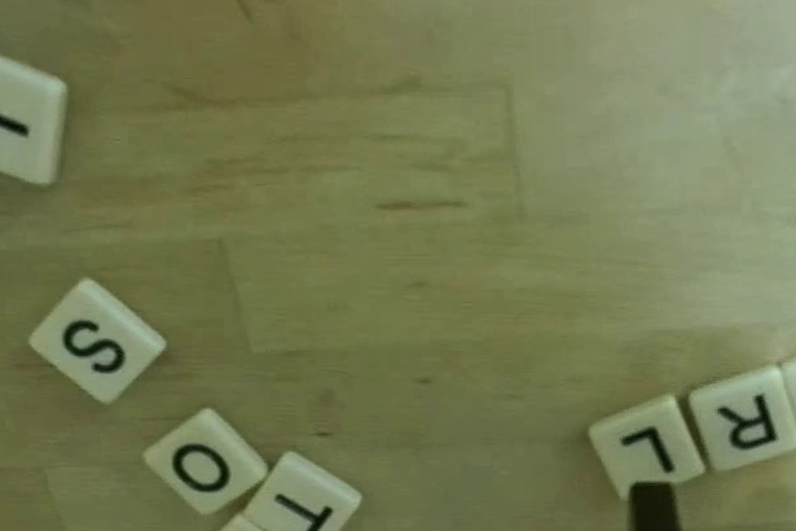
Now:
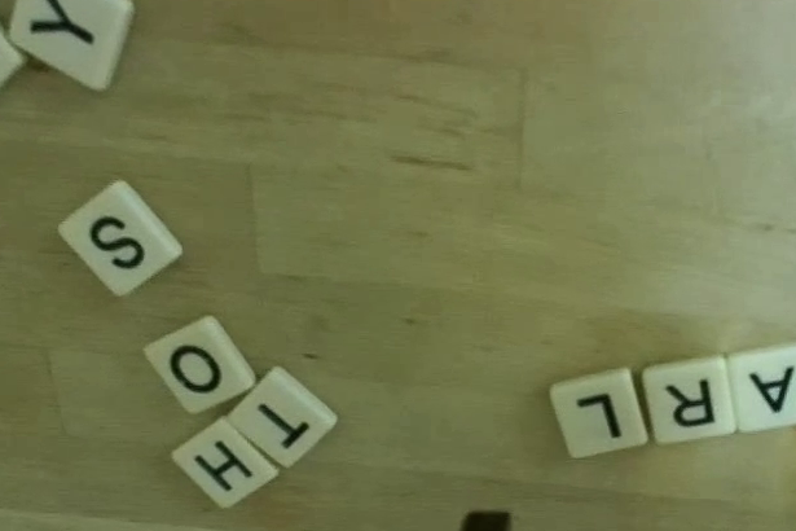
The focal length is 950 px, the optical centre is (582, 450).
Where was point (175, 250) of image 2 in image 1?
[157, 344]
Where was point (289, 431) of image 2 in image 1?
[312, 519]
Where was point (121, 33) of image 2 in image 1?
[56, 118]
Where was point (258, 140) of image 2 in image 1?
[226, 211]
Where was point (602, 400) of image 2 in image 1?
[648, 434]
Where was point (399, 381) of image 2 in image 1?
[422, 446]
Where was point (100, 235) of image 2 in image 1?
[74, 341]
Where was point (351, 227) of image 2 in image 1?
[343, 289]
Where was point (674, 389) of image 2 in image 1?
[727, 410]
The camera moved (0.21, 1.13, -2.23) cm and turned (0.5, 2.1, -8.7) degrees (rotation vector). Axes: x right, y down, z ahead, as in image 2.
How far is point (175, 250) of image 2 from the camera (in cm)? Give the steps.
In image 1: (157, 344)
Lens distortion: small
Without the rotation = (157, 344) rotated by (-0.5, -2.1, 8.7) degrees = (136, 284)
Shift in x = 136 − 175 = -39 px
Pixels from centre = 136 − 582 = -446 px
Depth = (focal length × move right − pixels from centre × move ahead) / shift = (950 × 0.21 − (-446) × (-2.23)) / (-39) = (199.5 − 994.58) / (-39) = -795.08 / (-39) = 20.4 cm
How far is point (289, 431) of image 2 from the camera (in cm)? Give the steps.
In image 1: (312, 519)
Lens distortion: small
Without the rotation = (312, 519) rotated by (-0.5, -2.1, 8.7) degrees = (266, 483)
Shift in y = 483 − 431 = 52 px
Pixels from centre = 483 − 450 = 33 px
Depth = (focal length × move down − pixels from centre × move ahead) / shift = (950 × 1.13 − 33 × (-2.23)) / 52 = (1073.5 − (-73.59)) / 52 = 1147.09 / 52 = 22.1 cm
